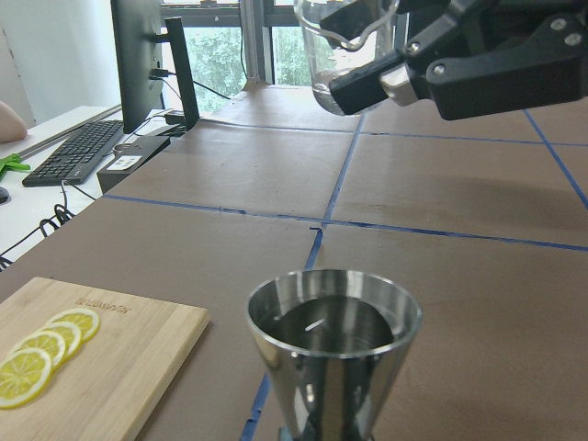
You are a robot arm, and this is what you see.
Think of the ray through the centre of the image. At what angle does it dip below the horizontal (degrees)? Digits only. 31
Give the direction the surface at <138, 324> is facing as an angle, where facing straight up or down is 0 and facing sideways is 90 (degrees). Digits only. 1
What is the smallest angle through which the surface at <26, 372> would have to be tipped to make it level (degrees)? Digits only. 11
